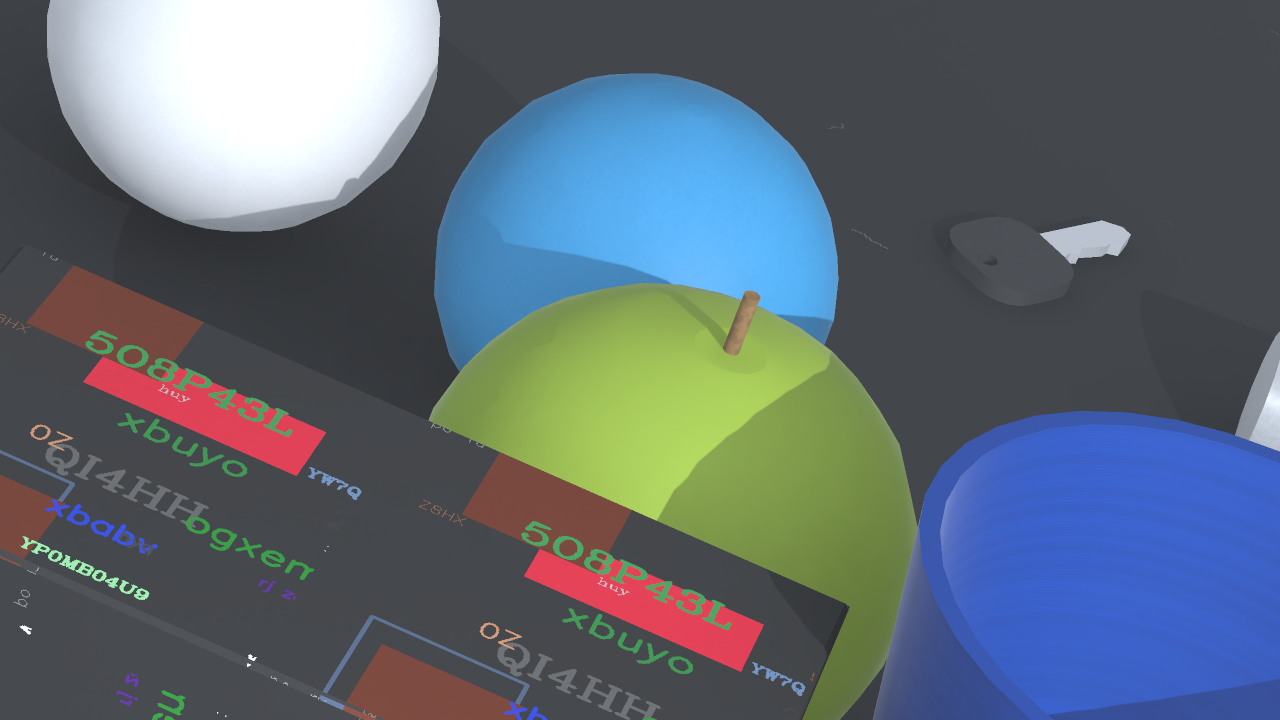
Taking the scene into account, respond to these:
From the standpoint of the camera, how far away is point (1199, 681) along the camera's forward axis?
2.210ft

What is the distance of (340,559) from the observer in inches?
23.98

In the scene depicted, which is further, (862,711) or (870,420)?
(862,711)

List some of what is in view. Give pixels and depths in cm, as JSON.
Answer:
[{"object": "key", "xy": [1026, 256], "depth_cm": 86.1}]

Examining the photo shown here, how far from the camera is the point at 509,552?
62.1 cm

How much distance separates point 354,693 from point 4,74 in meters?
0.255

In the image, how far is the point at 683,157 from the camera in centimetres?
73.2

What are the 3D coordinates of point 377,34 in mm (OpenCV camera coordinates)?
(-43, -54, 759)

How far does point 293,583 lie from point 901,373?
24.0cm

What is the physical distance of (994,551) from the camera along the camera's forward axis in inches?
25.74

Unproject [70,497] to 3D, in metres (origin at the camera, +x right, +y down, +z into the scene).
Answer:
(-0.075, 0.018, 0.602)

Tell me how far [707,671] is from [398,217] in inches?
8.55

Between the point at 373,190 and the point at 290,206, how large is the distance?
5.0cm

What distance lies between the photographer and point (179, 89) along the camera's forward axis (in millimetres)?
752

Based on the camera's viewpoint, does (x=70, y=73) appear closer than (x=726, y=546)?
No

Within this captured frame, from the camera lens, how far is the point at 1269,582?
66.5 centimetres

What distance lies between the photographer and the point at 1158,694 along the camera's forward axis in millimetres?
676

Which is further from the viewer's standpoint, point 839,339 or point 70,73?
point 839,339
